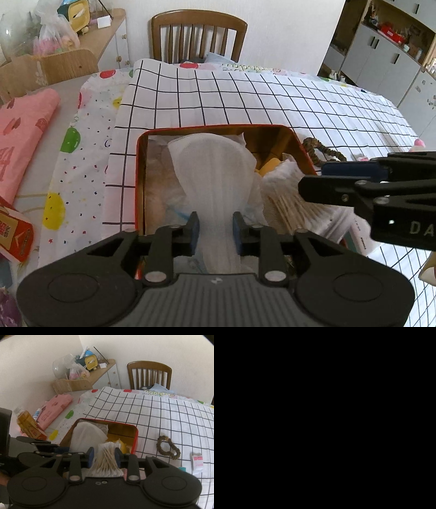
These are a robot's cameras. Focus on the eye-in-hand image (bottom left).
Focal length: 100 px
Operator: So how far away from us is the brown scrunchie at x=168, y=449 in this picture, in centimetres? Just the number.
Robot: 22.8
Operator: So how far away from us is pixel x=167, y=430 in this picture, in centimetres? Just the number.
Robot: 26.8
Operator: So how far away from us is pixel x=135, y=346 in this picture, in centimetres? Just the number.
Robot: 71.8
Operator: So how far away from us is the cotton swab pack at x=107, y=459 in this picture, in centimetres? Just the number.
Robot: 17.8
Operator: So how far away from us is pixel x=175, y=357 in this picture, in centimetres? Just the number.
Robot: 60.9
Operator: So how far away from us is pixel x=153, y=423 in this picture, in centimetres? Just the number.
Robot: 29.9
